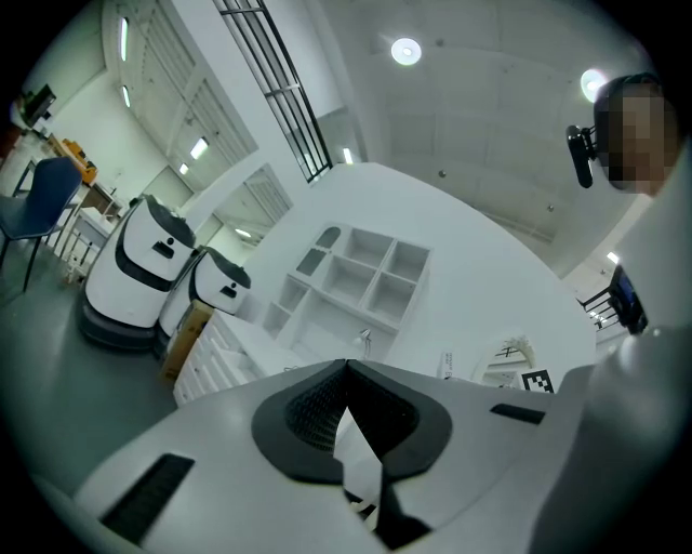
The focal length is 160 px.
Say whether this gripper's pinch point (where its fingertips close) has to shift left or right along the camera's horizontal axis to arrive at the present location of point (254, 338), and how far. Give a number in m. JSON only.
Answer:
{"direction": "left", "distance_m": 0.561}

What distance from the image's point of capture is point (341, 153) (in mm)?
4263

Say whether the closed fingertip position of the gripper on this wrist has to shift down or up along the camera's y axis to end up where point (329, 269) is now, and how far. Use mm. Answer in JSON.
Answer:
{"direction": "up", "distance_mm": 112}

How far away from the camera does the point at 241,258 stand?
6.008 metres

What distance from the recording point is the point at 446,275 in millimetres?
1194

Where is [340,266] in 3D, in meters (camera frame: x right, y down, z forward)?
(-0.028, -0.092, 1.401)

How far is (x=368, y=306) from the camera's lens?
1.115 metres

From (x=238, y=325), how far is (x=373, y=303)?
94.3 cm

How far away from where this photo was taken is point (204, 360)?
1.687 feet

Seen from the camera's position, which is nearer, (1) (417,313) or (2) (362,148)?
(1) (417,313)

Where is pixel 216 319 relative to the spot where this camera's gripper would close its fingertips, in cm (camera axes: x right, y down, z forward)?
(-78.5, 20.8, 73.0)

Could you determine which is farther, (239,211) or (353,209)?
(239,211)

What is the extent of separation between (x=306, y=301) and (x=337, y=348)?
424 mm

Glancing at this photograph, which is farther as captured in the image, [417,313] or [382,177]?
[382,177]

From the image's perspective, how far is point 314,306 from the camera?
1.292 meters

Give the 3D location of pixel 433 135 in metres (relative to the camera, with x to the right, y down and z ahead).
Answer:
(2.319, -3.665, 3.108)

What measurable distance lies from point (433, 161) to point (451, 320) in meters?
4.787

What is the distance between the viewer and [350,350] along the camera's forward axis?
1119 millimetres

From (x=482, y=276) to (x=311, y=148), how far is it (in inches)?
120.86

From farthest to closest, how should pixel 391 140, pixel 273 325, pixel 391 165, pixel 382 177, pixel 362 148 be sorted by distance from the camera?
pixel 391 165, pixel 391 140, pixel 362 148, pixel 382 177, pixel 273 325

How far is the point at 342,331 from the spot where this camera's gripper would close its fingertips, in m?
1.155

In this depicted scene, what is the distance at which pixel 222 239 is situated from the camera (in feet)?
18.319

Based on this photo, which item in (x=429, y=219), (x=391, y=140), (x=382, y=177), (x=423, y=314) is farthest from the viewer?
(x=391, y=140)

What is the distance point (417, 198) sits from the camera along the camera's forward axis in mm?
1708

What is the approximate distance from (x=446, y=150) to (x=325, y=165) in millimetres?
3287

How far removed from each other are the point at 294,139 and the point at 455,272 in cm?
285.1

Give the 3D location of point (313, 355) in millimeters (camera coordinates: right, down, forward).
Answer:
(-231, 600, 1169)
